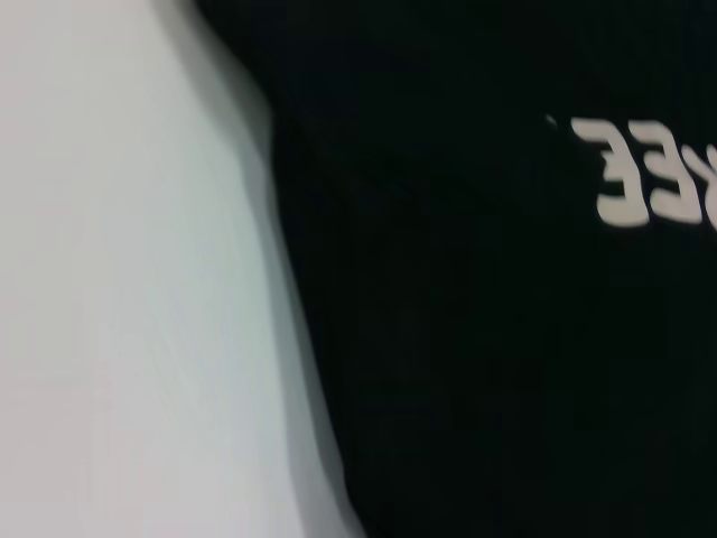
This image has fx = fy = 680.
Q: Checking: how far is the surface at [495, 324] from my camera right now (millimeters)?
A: 237 millimeters
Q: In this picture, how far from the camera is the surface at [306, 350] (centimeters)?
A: 20.2 centimeters
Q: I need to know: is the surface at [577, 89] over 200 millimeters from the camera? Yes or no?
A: yes
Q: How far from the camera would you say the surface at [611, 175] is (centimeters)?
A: 30.9 centimeters
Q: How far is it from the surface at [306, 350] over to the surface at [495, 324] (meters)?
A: 0.072 meters
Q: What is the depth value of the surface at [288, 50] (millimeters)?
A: 234 millimeters
